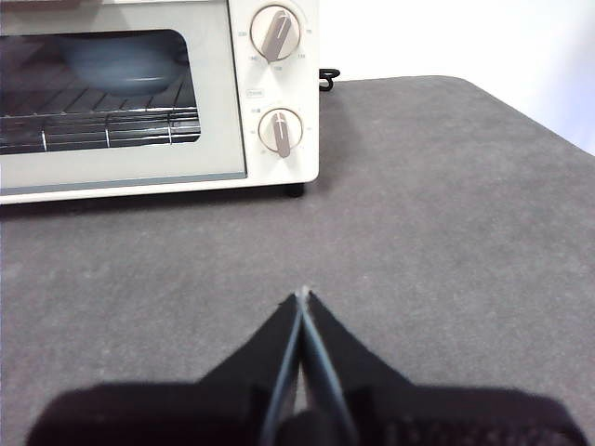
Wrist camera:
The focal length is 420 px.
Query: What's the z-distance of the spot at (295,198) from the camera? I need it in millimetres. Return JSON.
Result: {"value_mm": 411}
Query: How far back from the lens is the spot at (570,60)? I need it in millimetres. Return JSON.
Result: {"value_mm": 806}
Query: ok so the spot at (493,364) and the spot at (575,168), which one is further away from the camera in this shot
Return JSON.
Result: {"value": "spot at (575,168)"}
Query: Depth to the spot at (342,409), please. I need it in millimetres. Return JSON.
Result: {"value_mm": 74}
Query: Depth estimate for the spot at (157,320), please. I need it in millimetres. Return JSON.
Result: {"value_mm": 281}
